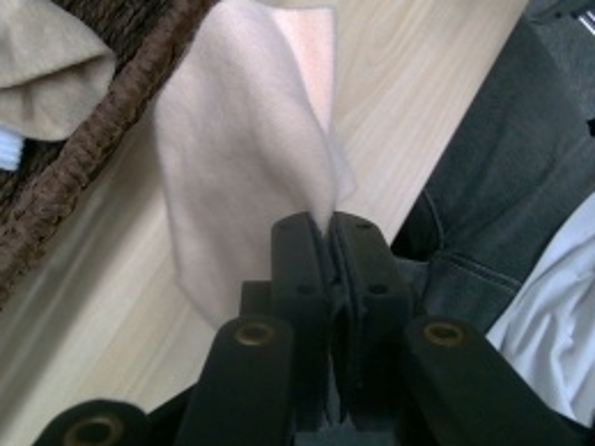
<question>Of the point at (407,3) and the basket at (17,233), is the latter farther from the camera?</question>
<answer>No.</answer>
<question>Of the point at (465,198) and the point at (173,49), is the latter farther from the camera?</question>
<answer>No.</answer>
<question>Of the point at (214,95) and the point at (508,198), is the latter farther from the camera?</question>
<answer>Yes.</answer>
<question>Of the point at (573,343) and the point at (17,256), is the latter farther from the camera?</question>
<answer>No.</answer>
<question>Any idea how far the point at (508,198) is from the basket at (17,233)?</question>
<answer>Approximately 39.3 centimetres.</answer>
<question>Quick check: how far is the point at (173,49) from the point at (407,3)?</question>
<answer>Approximately 21.7 centimetres.</answer>
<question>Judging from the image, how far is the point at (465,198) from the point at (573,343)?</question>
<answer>Approximately 14.0 centimetres.</answer>
